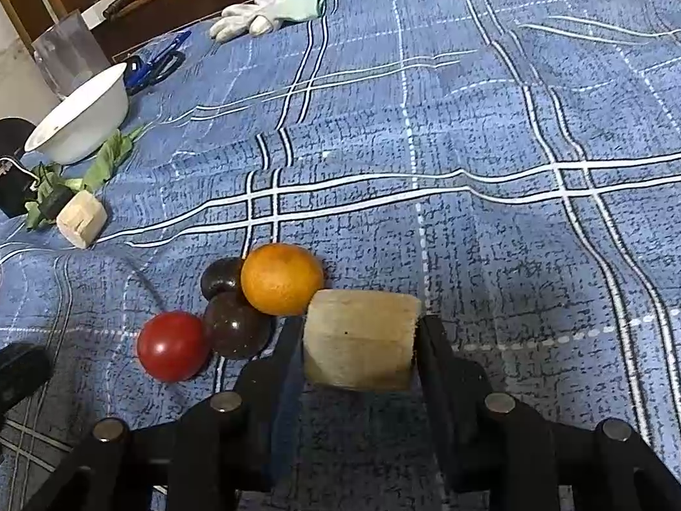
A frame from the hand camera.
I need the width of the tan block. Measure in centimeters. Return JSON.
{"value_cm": 3.0}
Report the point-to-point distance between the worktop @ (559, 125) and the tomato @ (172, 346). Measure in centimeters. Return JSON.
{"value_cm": 20.9}
